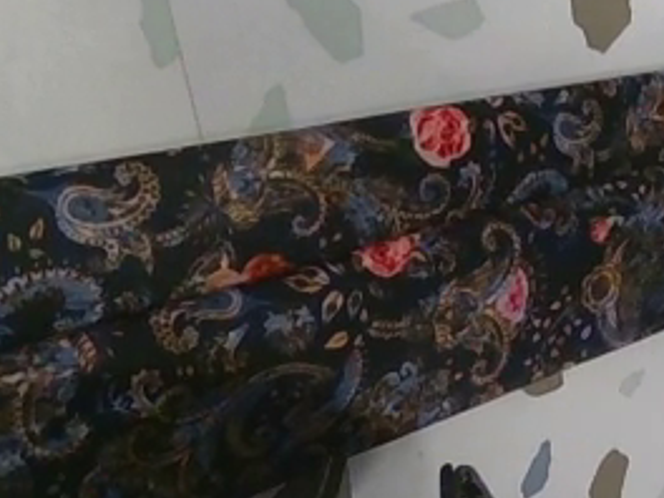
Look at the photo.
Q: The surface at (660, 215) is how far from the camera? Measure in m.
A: Looks like 0.182 meters.
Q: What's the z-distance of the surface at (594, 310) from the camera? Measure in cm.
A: Somewhere near 17.4 centimeters.
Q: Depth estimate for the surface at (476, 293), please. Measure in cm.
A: 15.7 centimeters from the camera.
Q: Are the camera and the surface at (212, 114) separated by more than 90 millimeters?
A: yes
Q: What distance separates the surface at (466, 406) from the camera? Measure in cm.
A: Approximately 16.1 centimeters.
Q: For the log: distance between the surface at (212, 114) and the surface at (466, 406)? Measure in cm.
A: My estimate is 6.3 centimeters.
